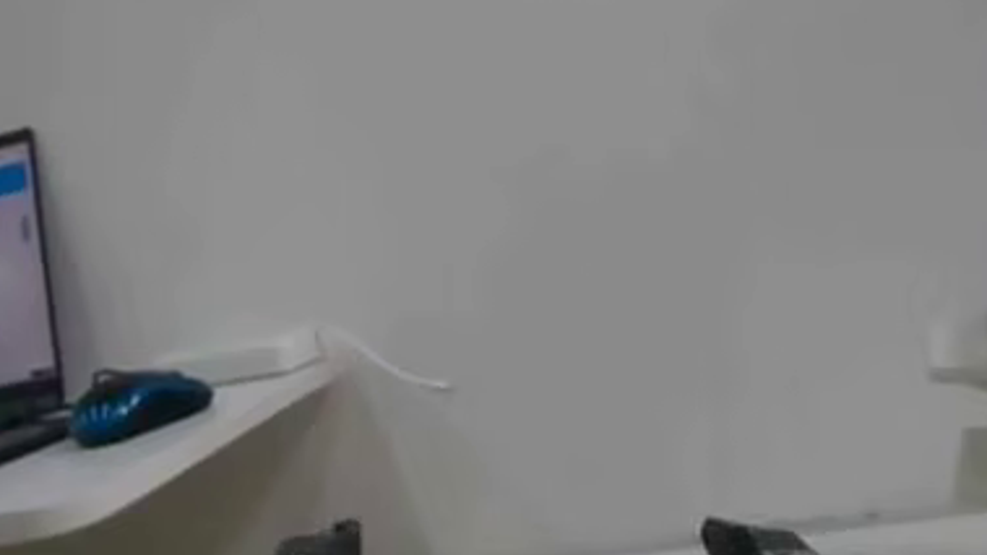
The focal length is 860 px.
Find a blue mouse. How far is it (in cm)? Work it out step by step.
Location: (131, 405)
Opposite edges: (72, 420), (189, 377)
Apparent size = √((189 − 72)² + (420 − 377)²) = 125 px
Actual size ≈ 7.3 cm
Depth = focal length × actual size ÷ apparent size = 860 × 7.3 ÷ 125 = 50.2 cm
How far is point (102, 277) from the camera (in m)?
0.759
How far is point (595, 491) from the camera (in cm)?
70.5
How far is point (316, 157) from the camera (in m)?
0.703
